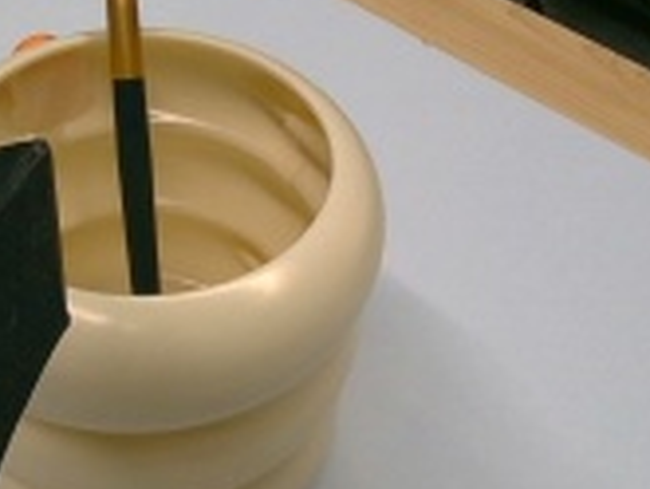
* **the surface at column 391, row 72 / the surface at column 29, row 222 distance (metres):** 0.29
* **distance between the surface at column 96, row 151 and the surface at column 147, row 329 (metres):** 0.09
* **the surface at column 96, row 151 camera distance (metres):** 0.22
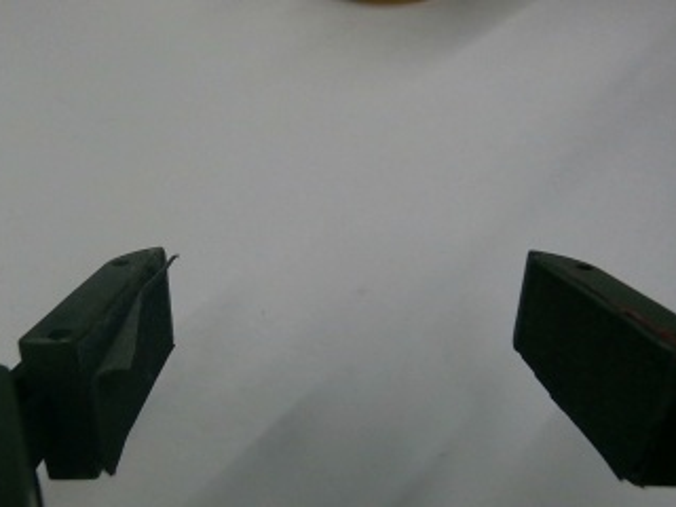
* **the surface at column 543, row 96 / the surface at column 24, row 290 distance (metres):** 0.23
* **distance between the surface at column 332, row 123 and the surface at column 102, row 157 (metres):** 0.10
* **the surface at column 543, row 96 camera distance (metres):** 0.22
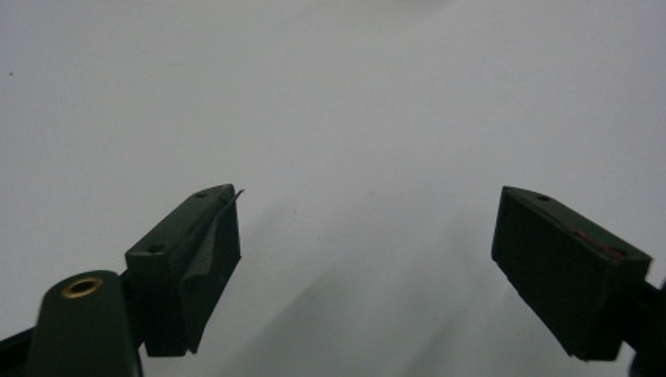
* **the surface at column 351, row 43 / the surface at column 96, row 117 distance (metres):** 0.15
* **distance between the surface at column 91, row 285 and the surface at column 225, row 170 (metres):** 0.10
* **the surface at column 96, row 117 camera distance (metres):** 0.19
